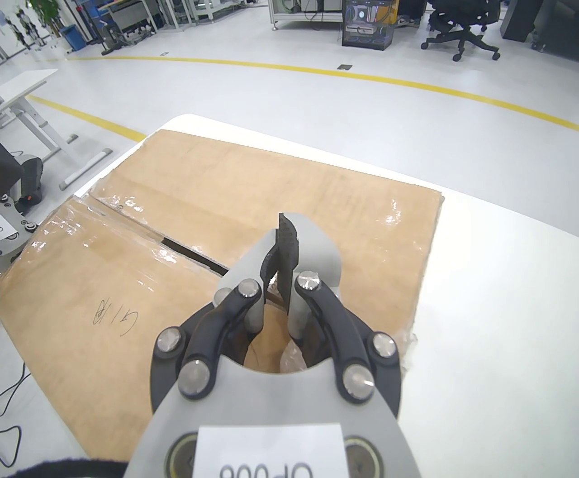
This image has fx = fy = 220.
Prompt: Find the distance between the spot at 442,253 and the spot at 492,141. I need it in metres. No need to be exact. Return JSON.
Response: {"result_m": 1.5}

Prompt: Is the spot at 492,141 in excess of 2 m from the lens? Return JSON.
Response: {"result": false}

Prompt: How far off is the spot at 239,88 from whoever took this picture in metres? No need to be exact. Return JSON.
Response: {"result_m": 2.0}

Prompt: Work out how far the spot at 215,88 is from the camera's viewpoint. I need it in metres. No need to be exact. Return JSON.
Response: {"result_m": 2.0}

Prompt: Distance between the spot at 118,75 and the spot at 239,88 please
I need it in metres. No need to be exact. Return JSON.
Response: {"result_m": 2.0}

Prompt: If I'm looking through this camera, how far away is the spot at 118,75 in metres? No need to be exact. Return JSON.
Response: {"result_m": 2.7}

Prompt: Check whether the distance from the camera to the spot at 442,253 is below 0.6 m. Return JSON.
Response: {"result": true}

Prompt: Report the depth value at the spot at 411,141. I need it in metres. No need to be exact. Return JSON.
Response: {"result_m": 1.3}

